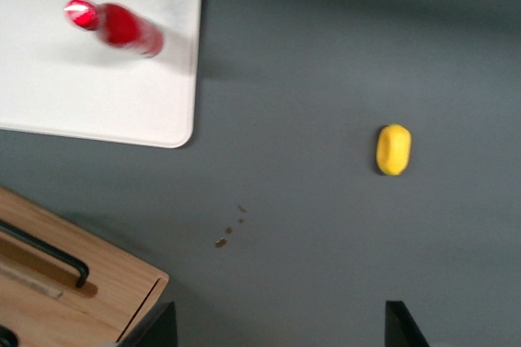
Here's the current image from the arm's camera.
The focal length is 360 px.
<question>What two moves in the plane perpendicular to the gripper's axis would put the TCP in line with the bottle? Tell me briefly.</question>
<answer>Approximately 19.9 cm to the left and 20.2 cm up.</answer>
